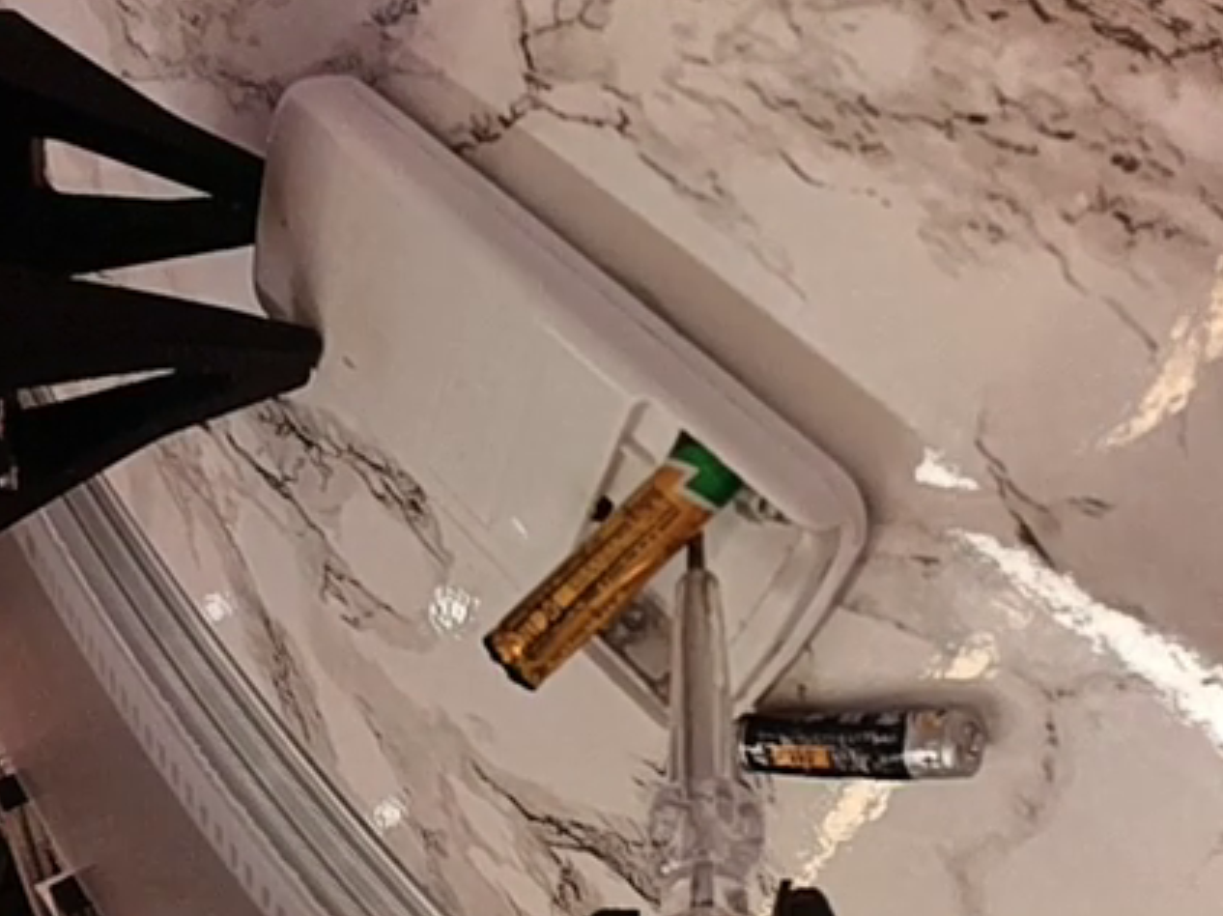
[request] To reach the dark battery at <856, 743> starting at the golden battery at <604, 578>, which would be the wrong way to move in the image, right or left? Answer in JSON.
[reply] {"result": "left"}
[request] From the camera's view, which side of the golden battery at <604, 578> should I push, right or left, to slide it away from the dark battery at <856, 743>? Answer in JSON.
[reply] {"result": "right"}
